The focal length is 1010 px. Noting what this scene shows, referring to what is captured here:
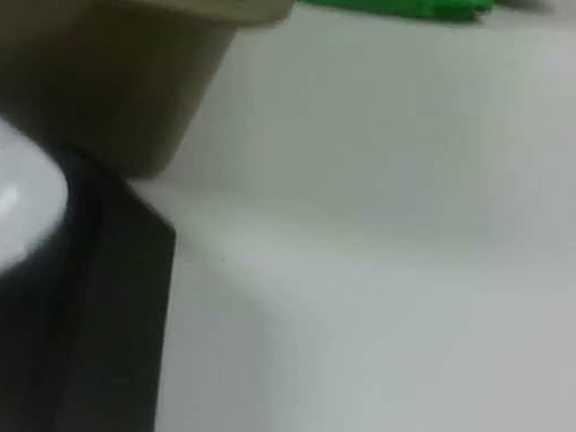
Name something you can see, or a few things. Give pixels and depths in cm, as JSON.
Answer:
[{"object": "tray", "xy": [104, 368], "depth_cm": 31.2}]

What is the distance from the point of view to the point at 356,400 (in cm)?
36.0

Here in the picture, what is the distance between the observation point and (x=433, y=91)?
0.593m

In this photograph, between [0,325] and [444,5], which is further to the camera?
[444,5]

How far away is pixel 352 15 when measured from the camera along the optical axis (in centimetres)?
66.2

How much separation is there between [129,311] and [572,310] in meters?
0.205

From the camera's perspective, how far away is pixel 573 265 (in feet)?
1.545

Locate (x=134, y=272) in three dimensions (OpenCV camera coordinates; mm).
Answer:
(-53, 20, 350)

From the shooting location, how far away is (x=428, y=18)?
69.1 cm

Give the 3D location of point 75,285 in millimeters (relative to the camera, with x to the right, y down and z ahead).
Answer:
(-73, 24, 346)

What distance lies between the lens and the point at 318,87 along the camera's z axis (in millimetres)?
561

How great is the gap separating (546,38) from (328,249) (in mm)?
352

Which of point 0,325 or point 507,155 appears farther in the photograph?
point 507,155

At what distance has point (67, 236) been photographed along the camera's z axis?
0.377m

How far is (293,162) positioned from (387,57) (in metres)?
0.161

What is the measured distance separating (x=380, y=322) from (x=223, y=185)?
4.03 inches

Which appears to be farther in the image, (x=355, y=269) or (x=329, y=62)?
(x=329, y=62)

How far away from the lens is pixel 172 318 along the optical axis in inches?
14.64
